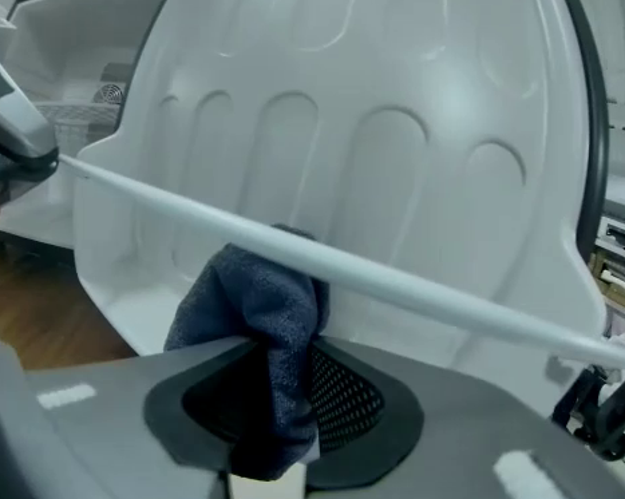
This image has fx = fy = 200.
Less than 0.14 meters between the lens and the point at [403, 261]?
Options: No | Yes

Yes

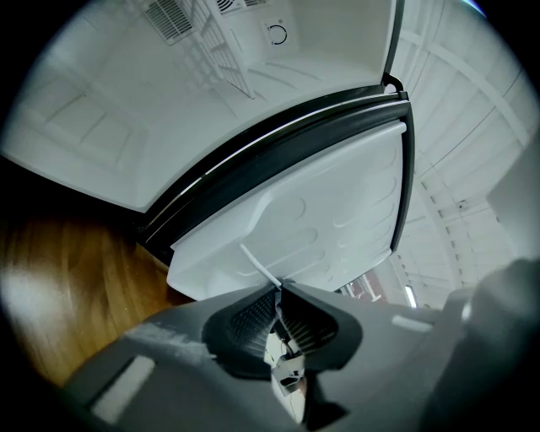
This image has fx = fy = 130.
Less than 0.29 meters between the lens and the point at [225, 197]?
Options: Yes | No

Yes

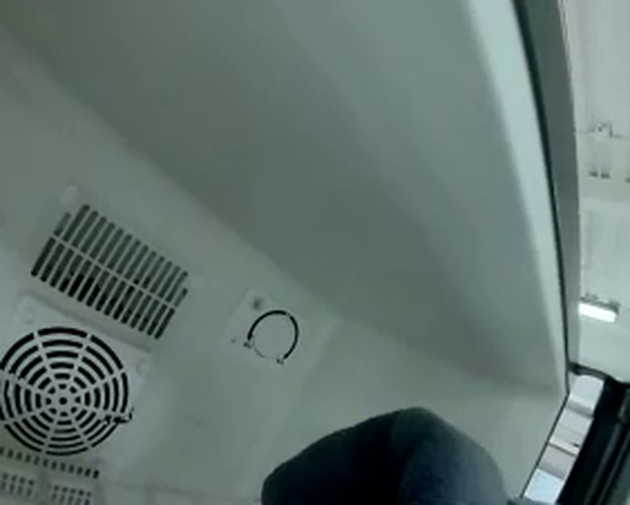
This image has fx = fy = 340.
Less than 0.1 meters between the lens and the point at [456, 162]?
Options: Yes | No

Yes

